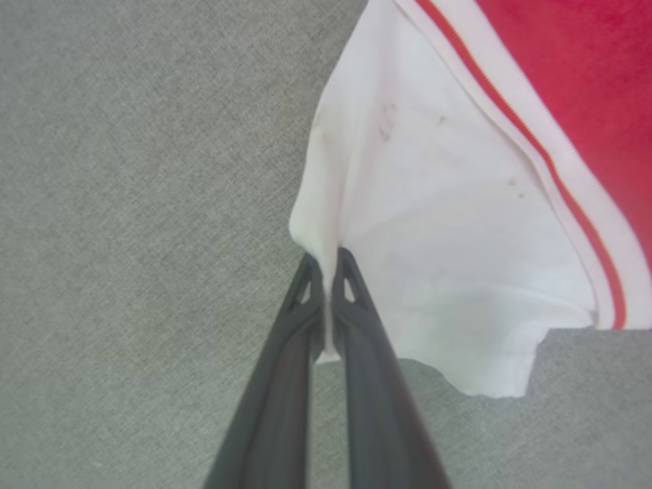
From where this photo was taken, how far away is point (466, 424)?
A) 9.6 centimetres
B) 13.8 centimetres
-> B) 13.8 centimetres
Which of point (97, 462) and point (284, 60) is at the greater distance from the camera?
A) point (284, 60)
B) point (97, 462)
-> B) point (97, 462)
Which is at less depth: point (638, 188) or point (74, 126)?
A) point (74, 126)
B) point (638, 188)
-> B) point (638, 188)
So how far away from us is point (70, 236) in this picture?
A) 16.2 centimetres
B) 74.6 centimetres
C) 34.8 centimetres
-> A) 16.2 centimetres
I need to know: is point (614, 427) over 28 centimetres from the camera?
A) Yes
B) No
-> B) No
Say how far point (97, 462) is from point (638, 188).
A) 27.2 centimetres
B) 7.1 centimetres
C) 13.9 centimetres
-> A) 27.2 centimetres
